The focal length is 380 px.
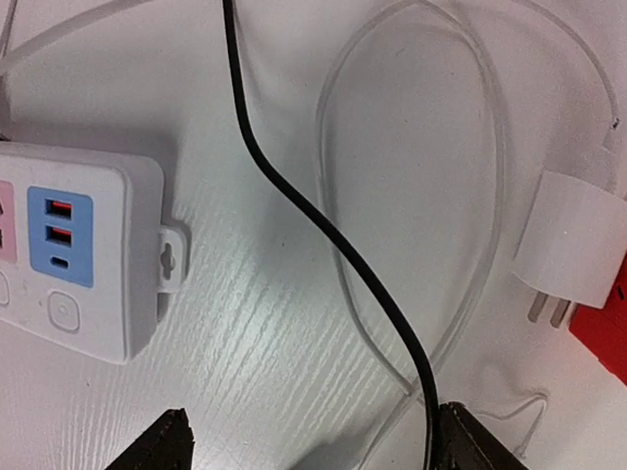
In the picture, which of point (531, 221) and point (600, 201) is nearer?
point (600, 201)

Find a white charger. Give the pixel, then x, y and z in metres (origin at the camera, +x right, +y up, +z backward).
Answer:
(573, 245), at (0.092, -0.004, -0.112)

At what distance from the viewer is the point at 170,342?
15.8 cm

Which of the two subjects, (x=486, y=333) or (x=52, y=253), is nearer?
(x=52, y=253)

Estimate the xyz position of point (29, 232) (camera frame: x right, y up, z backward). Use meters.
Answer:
(-0.110, 0.001, -0.117)

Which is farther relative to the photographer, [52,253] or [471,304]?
[471,304]

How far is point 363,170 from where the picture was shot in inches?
5.32

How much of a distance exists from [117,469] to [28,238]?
0.339 feet

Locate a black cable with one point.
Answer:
(333,229)

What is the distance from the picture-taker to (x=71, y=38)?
0.127 metres

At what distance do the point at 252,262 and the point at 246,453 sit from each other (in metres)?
0.107

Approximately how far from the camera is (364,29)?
0.402 feet

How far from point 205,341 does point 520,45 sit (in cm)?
18.1

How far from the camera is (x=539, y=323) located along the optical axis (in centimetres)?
14.6

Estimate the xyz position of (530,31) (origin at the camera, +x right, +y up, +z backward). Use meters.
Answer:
(0.086, 0.082, -0.117)

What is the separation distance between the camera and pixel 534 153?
12.9 centimetres

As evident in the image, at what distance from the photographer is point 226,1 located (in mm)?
122

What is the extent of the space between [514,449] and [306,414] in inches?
4.74

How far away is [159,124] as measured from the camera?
135mm
